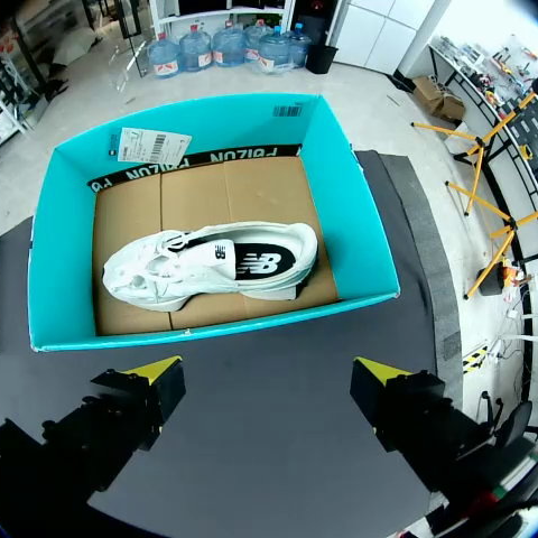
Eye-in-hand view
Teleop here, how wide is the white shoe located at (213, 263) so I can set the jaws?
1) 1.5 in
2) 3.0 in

2

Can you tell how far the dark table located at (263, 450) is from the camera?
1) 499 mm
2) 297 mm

2

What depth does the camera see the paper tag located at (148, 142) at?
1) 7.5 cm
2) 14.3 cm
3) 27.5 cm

3

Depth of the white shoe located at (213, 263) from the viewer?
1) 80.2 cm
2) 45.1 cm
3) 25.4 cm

3

